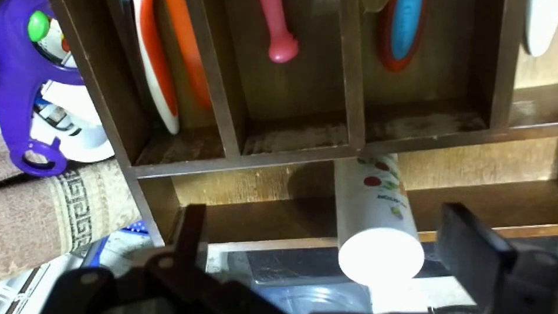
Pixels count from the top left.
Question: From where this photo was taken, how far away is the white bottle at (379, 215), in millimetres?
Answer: That's 216 mm.

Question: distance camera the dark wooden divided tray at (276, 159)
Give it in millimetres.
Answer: Depth: 248 mm.

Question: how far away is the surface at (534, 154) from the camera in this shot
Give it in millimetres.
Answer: I'd estimate 281 mm.

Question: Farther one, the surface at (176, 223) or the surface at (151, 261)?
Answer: The surface at (176, 223) is further.

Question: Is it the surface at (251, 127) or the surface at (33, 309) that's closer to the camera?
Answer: Should be the surface at (251, 127).

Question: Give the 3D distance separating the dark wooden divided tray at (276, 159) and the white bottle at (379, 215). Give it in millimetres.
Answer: That's roughly 65 mm.

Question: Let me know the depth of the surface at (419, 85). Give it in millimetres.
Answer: The surface at (419, 85) sits about 258 mm away.

